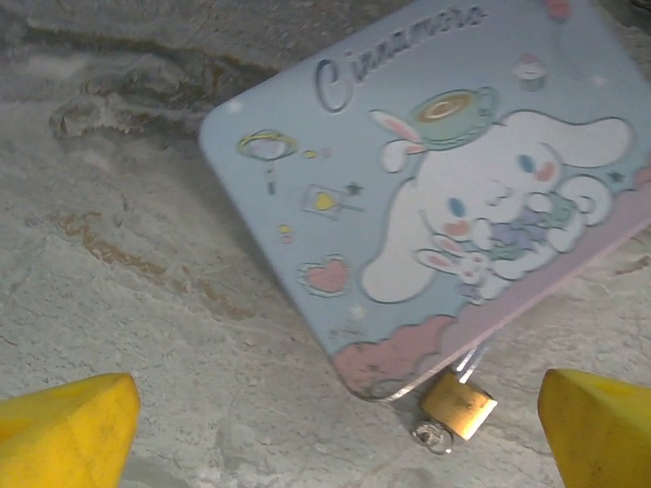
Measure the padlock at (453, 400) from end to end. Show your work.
True size ≈ 3.0 cm
Endpoints: (433, 386), (483, 423)
Size in the image = √((483 − 433)² + (423 − 386)²) = 62 px
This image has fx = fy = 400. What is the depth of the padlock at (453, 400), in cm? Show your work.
Depth = focal length × true size ÷ size in the image = 400 × 3.0 ÷ 62 = 19.4 cm
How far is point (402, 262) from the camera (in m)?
0.15
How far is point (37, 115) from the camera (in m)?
0.23
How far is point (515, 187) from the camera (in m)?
0.16
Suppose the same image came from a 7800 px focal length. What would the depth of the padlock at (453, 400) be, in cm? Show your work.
Depth = focal length × true size ÷ size in the image = 7800 × 3.0 ÷ 62 = 377.4 cm
